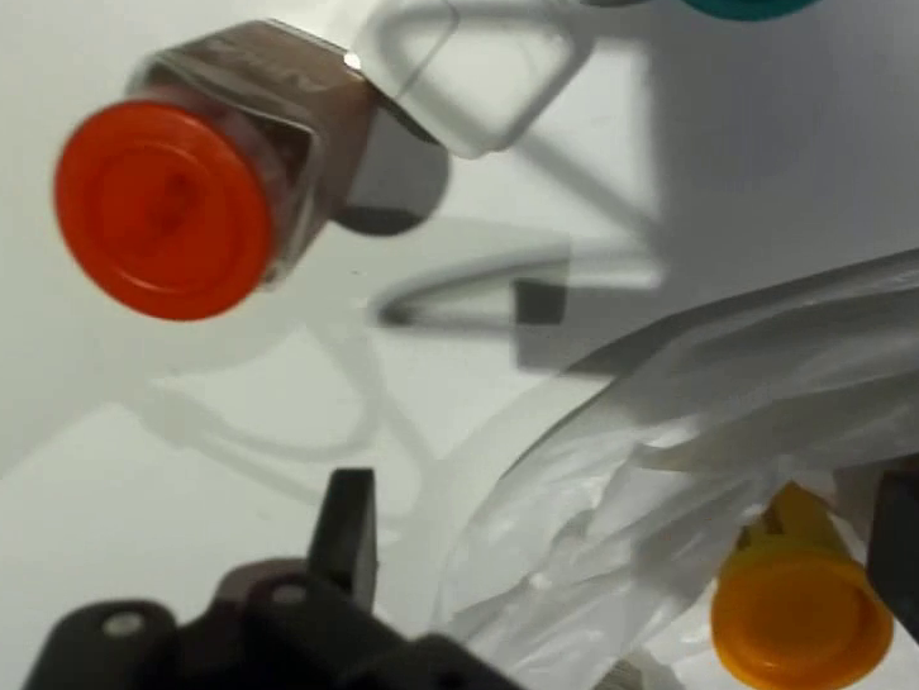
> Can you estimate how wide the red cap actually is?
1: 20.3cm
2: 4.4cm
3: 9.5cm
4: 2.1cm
2
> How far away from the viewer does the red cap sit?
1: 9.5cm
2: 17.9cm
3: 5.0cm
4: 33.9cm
2
